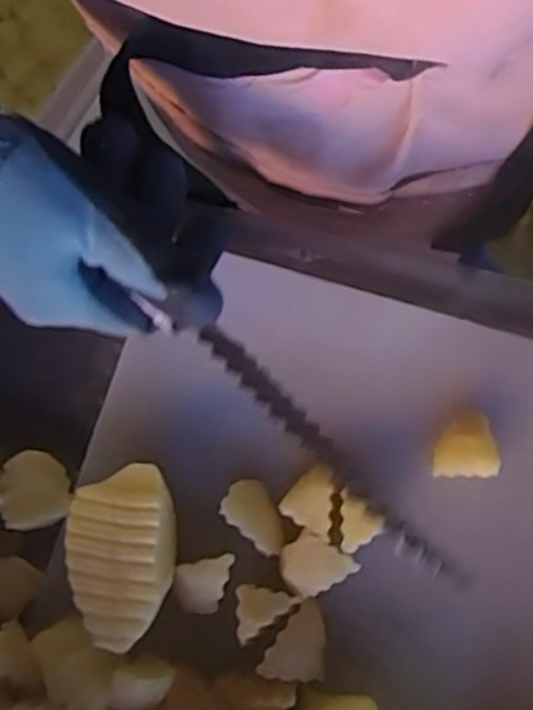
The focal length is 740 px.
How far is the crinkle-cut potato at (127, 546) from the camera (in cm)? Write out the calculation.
Edge pixels: (125, 465), (124, 652)
Physical size ≈ 8.6 cm
Size in pixels = √((125 - 124)² + (652 - 465)²) = 187 px
Distance from the camera = focal length × physical size / size in pixels = 740 × 8.6 / 187 = 34.0 cm
